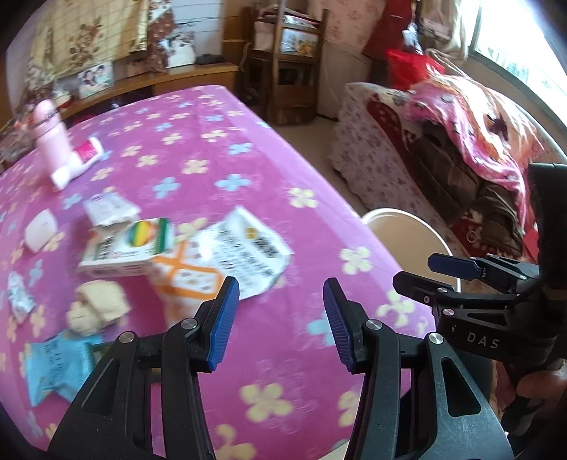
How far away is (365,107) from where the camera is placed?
0.699 metres

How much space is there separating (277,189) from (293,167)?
0.060m

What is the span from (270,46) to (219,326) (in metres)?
1.517

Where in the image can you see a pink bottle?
[50, 138]

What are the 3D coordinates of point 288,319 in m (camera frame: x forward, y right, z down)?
(0.183, 0.007, 0.078)

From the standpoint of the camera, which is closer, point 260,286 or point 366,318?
point 366,318

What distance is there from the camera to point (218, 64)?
1.108 meters

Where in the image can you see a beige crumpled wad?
(96,311)

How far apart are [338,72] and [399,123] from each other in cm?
102.7

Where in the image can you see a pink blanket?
(471, 117)

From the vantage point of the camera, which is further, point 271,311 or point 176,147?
point 176,147

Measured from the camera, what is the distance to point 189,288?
5.98 inches

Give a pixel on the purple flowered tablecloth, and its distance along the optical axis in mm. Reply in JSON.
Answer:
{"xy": [213, 163], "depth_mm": 309}

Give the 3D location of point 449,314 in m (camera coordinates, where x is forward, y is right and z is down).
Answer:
(0.087, 0.093, 0.045)

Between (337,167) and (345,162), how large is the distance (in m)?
0.071

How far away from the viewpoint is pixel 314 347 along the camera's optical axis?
6.65 inches

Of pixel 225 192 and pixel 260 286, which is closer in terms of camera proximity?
pixel 260 286

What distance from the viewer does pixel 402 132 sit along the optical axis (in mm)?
611

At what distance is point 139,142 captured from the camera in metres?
0.337

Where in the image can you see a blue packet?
[57, 361]

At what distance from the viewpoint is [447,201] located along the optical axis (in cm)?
50.3

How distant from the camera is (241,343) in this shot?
164mm
